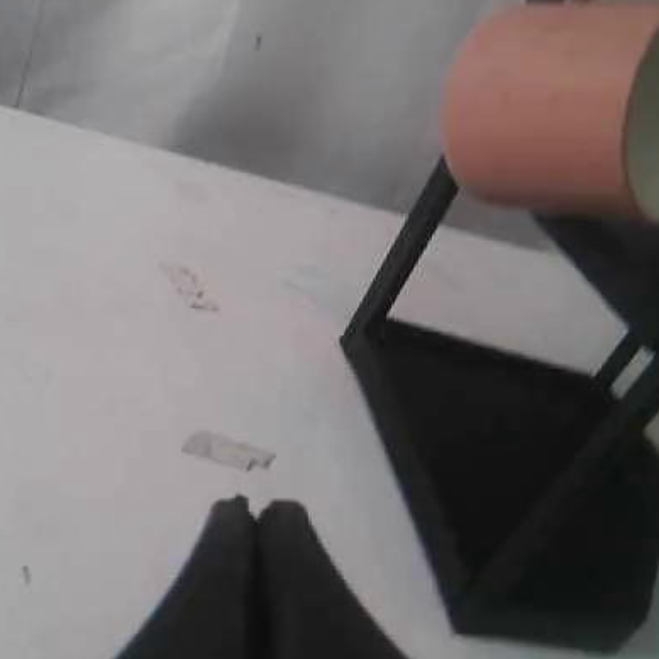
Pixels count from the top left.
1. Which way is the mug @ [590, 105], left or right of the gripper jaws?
Right.
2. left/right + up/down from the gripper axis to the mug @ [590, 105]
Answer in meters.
0.12 m to the right / 0.04 m up.
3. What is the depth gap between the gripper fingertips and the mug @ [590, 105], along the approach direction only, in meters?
Approx. 0.22 m.
